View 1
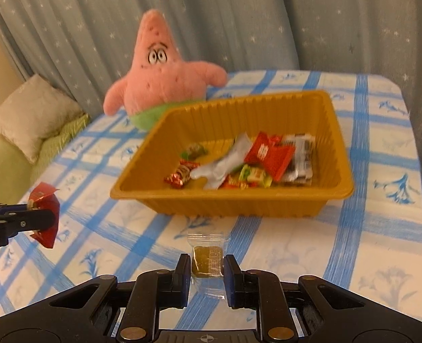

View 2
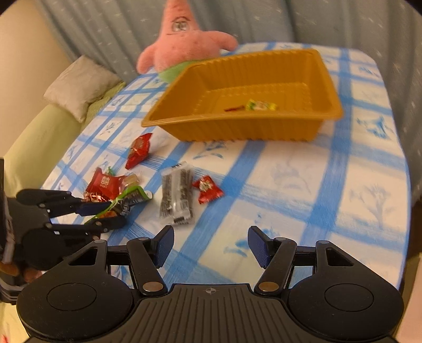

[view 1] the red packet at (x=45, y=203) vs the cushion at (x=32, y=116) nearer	the red packet
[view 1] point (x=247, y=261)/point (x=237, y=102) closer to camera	point (x=247, y=261)
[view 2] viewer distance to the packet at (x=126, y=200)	247 mm
